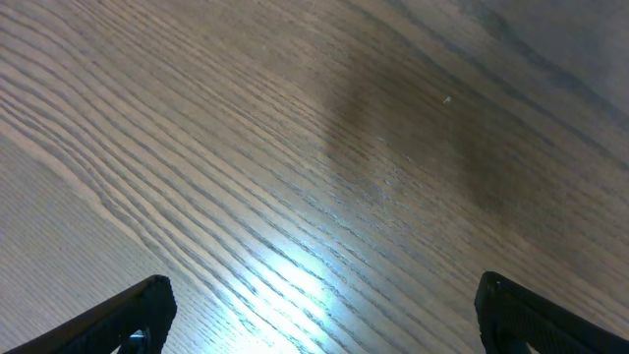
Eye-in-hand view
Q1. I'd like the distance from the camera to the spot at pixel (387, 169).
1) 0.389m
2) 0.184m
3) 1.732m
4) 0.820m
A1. 2) 0.184m

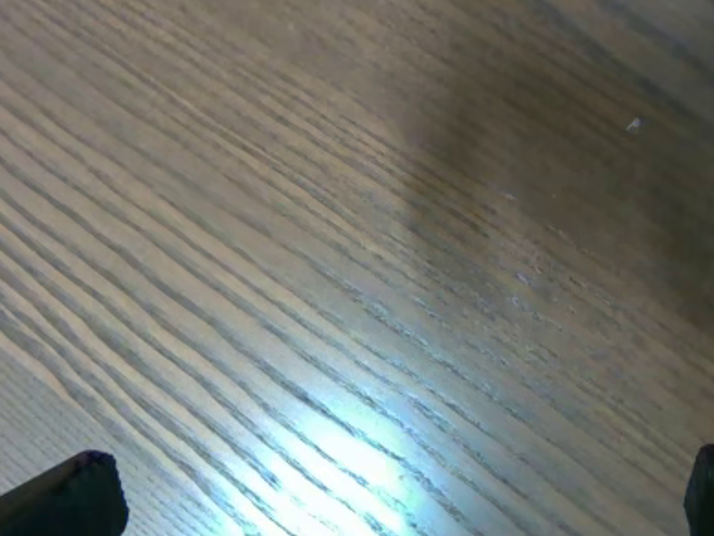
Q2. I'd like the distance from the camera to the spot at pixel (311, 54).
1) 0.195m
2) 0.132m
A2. 1) 0.195m

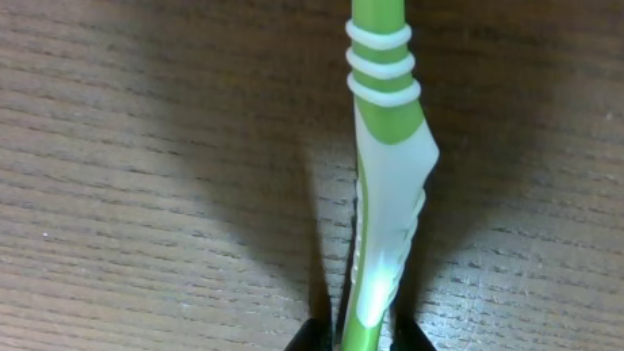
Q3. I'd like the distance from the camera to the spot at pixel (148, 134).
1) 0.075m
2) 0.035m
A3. 1) 0.075m

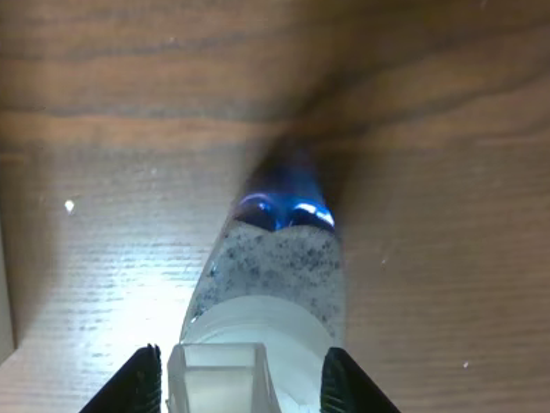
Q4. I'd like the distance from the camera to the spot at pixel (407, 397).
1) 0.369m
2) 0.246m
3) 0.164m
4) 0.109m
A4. 2) 0.246m

